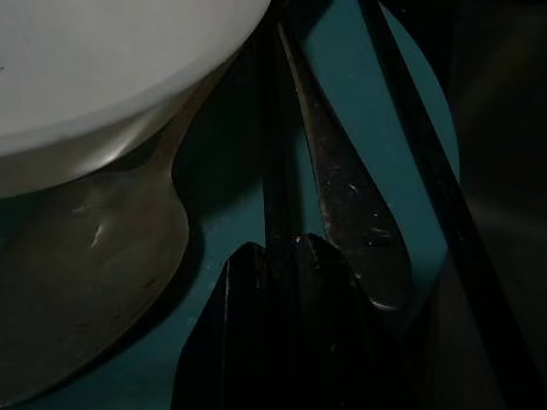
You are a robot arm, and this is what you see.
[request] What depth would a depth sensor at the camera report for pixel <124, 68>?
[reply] roughly 15.2 centimeters
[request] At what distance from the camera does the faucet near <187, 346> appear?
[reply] no faucet in this image
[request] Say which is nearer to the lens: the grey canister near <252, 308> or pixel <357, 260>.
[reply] not found
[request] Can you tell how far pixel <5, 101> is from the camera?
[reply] roughly 13.9 centimeters
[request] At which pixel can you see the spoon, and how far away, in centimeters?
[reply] <71, 298>, 10.1 centimeters
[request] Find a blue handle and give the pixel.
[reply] can't see any blue handle
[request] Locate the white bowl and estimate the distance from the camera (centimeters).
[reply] <42, 24>, 15.4 centimeters
